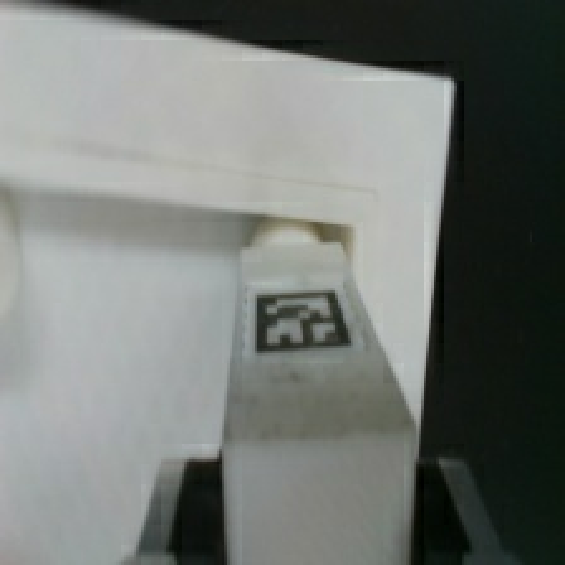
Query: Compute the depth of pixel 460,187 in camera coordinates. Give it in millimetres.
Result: 151 millimetres.
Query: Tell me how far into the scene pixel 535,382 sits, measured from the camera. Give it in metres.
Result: 0.164 metres.
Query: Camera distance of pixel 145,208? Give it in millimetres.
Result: 147 millimetres.
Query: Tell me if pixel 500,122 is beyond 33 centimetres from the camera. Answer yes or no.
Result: No.
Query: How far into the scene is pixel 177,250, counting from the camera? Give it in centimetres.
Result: 15.0 centimetres.
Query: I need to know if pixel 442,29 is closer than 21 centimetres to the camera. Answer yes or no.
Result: Yes.
